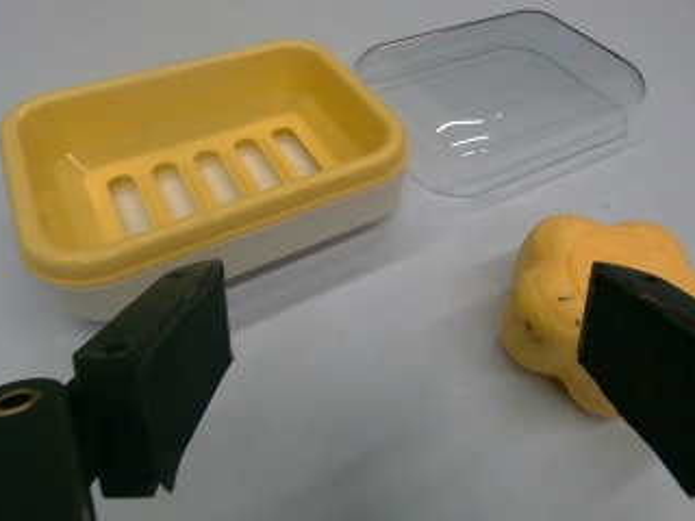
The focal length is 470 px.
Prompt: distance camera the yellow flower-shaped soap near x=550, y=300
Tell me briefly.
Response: The camera is 131 mm from the yellow flower-shaped soap near x=550, y=300.

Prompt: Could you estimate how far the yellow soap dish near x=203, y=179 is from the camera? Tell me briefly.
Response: I'd say 190 mm.

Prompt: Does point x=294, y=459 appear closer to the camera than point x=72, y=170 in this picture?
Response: Yep.

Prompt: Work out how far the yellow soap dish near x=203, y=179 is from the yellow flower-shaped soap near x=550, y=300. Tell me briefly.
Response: Around 136 mm, point to point.

